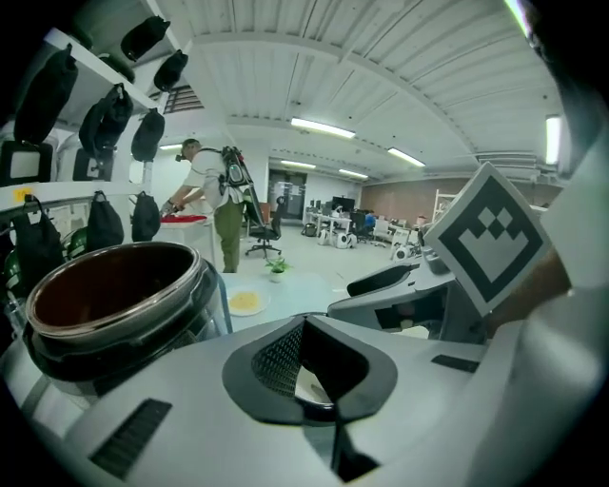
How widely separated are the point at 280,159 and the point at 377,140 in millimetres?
3081

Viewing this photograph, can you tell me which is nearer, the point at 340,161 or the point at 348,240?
the point at 348,240

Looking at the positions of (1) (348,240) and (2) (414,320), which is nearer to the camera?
(2) (414,320)

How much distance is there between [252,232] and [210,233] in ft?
2.887

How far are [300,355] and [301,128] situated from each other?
331.2 cm

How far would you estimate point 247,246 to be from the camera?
3032 mm

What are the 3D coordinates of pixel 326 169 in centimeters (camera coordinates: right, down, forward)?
(85.0, -262.6, 466.2)

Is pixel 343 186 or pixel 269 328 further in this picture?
pixel 343 186

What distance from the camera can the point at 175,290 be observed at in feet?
0.305

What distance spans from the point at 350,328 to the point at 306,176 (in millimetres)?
5265

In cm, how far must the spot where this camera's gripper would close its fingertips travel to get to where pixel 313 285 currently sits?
43.5

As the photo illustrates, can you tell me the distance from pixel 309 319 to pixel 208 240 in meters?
2.002

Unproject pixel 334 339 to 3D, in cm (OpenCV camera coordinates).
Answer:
(1.8, 5.4, 7.3)

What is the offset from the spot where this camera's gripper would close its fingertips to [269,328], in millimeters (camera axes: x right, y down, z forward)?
(-28, -1, -28)

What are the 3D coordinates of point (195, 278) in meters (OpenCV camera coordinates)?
(-0.111, 0.035, 0.129)

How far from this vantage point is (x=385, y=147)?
122.30 inches

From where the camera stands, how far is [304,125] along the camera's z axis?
2.135m

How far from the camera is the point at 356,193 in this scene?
4.945 meters

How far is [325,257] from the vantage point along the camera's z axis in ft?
9.629

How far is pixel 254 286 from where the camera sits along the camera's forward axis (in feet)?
1.559

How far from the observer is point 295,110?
2232mm

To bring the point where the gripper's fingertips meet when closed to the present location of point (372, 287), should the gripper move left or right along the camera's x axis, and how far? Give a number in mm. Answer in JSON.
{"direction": "right", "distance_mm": 87}

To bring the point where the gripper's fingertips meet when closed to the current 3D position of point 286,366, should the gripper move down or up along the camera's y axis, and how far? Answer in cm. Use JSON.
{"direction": "down", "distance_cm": 2.8}

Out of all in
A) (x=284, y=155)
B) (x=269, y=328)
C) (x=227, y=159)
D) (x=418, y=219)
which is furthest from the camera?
(x=284, y=155)

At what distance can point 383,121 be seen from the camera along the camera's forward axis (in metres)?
2.073

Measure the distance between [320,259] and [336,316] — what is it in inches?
106.36

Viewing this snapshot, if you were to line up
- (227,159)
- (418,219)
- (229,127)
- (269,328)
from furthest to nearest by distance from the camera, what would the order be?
(418,219), (229,127), (227,159), (269,328)
